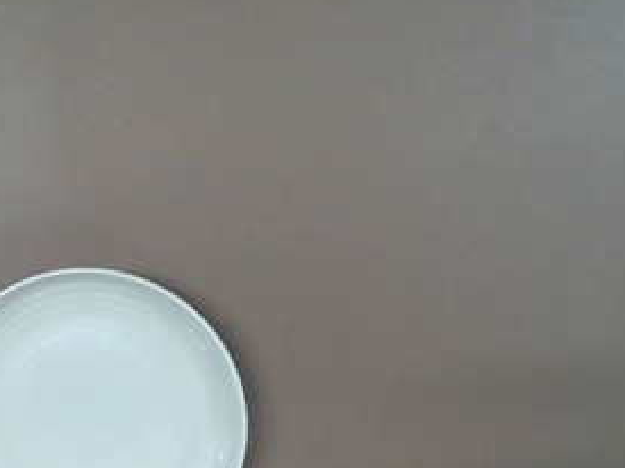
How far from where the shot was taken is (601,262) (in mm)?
583

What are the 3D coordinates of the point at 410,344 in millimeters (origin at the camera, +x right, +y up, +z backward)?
(60, -71, -569)

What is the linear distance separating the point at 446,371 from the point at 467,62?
0.623ft

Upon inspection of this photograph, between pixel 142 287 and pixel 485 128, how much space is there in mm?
231

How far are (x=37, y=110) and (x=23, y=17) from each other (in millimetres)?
56

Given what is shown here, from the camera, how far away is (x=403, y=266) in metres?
0.568

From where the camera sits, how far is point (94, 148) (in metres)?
0.545

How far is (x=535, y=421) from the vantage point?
579 millimetres

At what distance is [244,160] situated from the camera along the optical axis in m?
0.556

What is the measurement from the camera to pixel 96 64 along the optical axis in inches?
21.42

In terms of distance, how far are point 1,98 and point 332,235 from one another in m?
0.223

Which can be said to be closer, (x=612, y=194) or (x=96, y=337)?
(x=96, y=337)

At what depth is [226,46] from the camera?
553 mm

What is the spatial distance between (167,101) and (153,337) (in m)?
0.146

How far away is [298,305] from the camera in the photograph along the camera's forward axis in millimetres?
561

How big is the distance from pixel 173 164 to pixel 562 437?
0.303 metres

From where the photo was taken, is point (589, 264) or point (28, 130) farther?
point (589, 264)

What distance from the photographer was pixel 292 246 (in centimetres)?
56.0

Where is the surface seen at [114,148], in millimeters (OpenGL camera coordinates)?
(-123, 53, -546)

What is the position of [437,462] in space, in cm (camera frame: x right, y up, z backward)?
(8.0, -14.8, -57.2)
